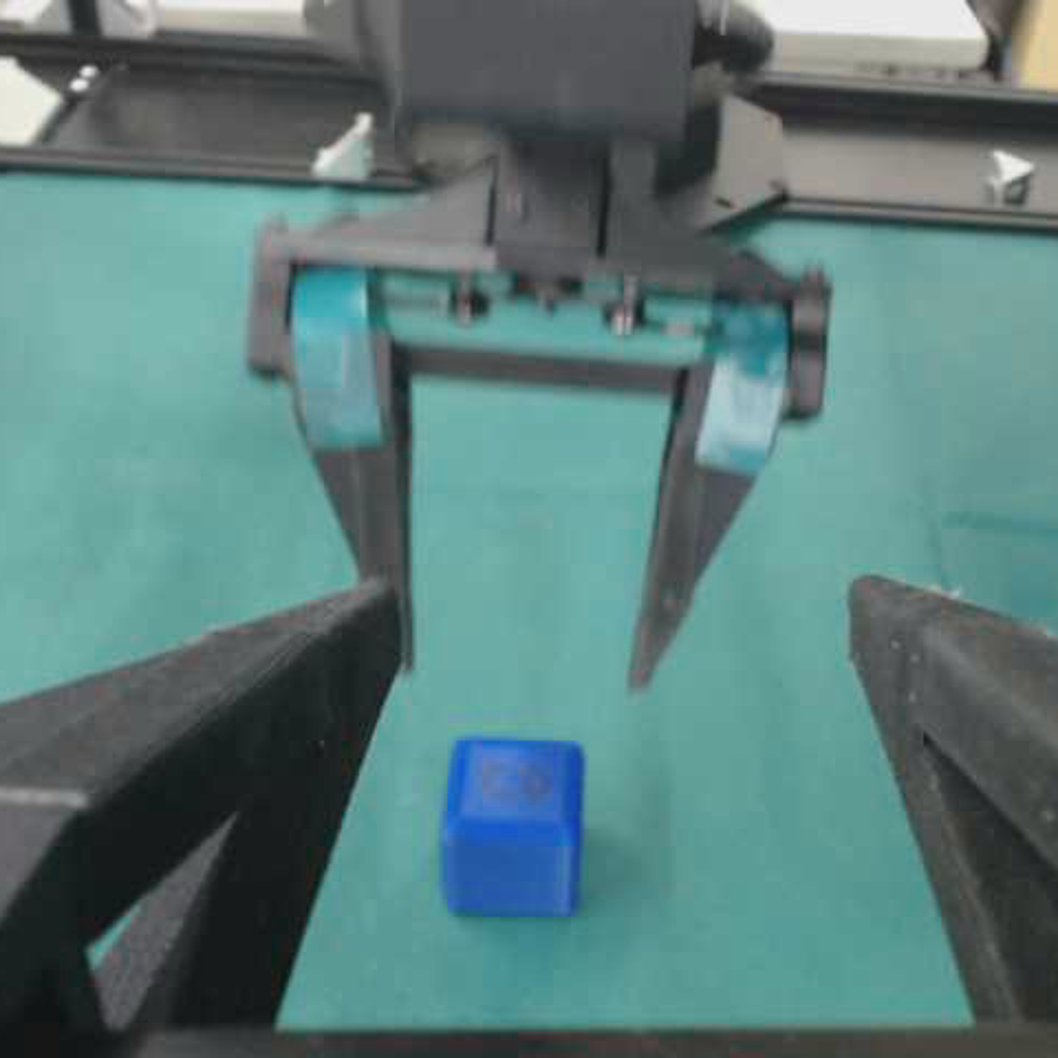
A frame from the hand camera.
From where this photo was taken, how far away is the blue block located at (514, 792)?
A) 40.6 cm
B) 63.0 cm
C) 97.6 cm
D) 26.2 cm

A)

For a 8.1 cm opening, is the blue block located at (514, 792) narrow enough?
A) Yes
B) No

A)

